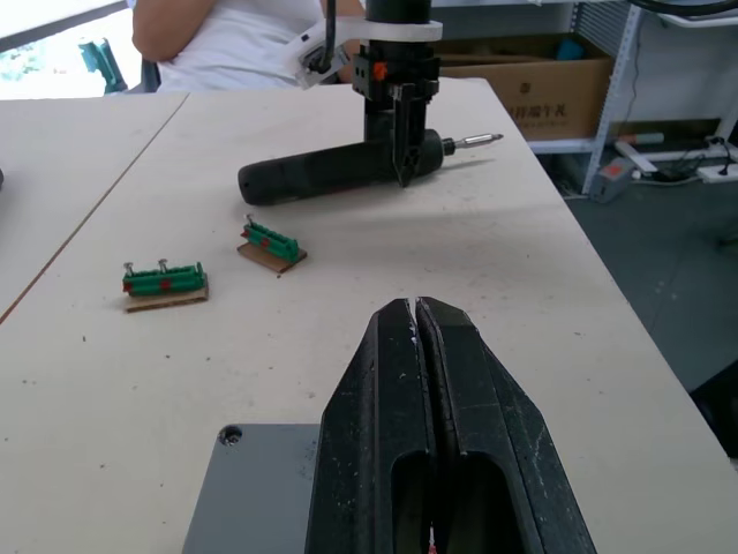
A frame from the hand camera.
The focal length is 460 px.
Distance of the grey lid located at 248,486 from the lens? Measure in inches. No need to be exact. Around 6 inches
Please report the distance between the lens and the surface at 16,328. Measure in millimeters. Around 267 millimeters
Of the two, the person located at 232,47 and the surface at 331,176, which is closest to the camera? The surface at 331,176
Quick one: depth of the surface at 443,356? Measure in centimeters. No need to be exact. Around 7 centimeters
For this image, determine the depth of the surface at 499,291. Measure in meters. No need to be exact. Around 0.28 meters
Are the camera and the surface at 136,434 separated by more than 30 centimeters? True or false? False
